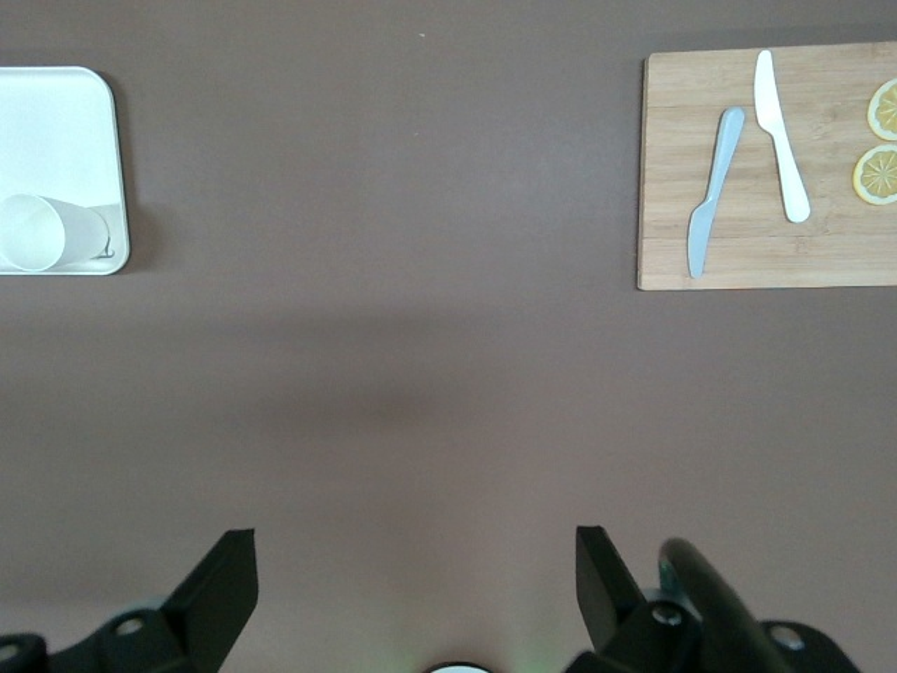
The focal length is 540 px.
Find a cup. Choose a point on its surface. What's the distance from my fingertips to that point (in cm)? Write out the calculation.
Where the fingertips would meet: at (416, 536), depth ~ 16.4 cm
Cup: at (45, 232), depth ~ 57.2 cm
Forward = object depth - fingertip depth = 57.2 - 16.4 = 40.8 cm
Right of the fingertips ~ -42.2 cm
Down from the fingertips ~ -17.3 cm
Straight-line distance = sqrt(forward**2 + right**2 + down**2) = sqrt(40.8**2 + (-42.2)**2 + (-17.3)**2) = 61.2 cm
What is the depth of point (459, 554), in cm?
66.9
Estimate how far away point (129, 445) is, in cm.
66.1
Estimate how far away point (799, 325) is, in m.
0.60
